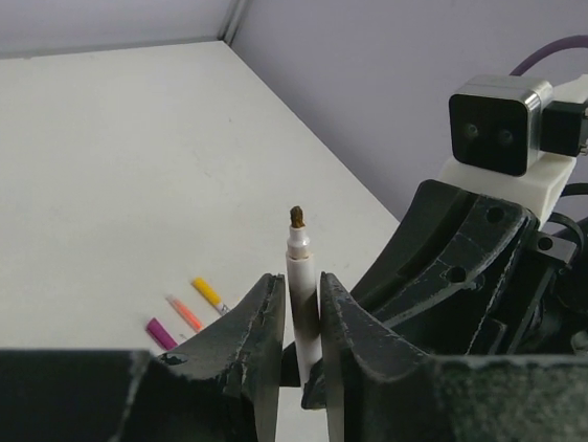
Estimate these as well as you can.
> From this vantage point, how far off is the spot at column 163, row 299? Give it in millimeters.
481 mm
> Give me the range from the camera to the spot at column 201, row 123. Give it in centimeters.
69.8 cm
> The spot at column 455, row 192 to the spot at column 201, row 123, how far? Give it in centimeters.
57.5 cm
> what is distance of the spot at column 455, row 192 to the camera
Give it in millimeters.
195 mm
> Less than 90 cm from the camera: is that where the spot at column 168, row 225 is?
yep
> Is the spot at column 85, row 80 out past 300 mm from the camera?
yep
